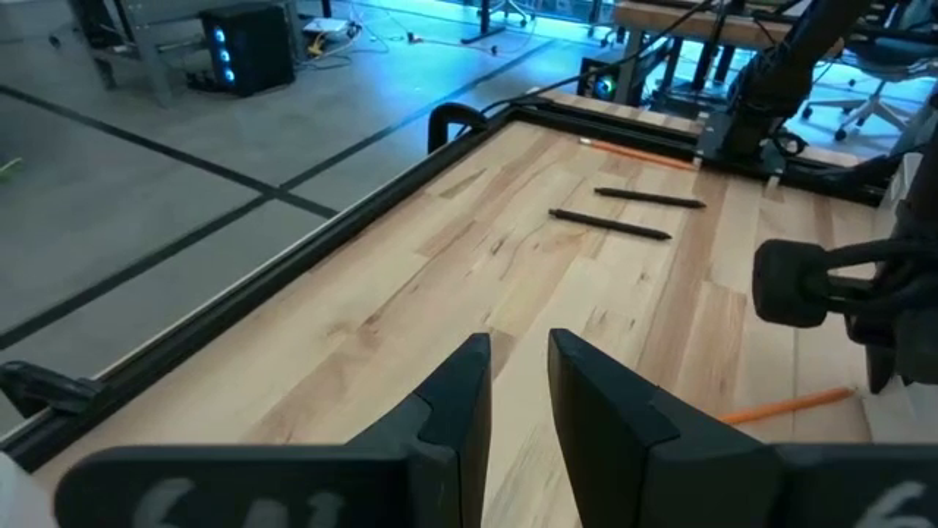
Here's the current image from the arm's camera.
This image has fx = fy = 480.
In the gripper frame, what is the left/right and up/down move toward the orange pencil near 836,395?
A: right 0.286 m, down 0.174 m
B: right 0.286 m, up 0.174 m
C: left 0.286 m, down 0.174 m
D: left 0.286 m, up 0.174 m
A
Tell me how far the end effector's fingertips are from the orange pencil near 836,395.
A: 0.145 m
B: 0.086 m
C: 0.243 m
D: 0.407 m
D
